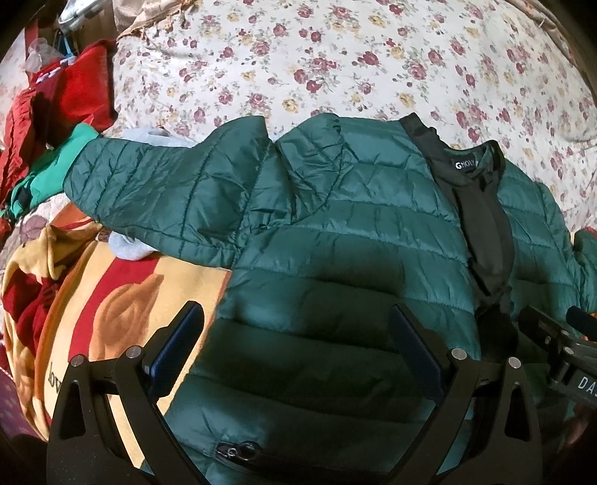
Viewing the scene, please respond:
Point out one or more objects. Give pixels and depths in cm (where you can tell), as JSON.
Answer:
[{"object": "dark green quilted jacket", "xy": [336, 231], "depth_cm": 20.0}, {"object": "pocket zip", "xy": [239, 451]}, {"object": "floral sheet", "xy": [336, 63], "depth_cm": 25.9}]

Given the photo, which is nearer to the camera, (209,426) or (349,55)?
(209,426)

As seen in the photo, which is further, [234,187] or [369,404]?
[234,187]

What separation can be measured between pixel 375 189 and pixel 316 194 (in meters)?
0.063

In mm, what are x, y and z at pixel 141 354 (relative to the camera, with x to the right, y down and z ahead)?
(-56, 40, 63)

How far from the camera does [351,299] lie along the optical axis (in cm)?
15.7

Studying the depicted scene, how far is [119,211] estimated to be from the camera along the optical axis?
227 mm

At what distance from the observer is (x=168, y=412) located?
0.103 m

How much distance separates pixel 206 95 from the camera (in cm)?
32.0

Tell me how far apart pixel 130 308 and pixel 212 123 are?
30.5 centimetres

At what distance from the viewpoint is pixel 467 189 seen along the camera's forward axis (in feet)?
0.667

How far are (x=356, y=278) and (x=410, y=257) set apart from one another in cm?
5.7

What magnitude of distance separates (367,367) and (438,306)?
0.260 ft

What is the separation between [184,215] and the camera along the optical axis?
175mm

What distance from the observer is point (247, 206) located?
198mm

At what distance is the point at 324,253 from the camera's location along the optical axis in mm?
182

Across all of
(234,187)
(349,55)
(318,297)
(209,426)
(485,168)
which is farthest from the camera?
(349,55)

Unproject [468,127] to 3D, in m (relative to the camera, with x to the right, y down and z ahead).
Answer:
(0.260, -0.176, 0.241)
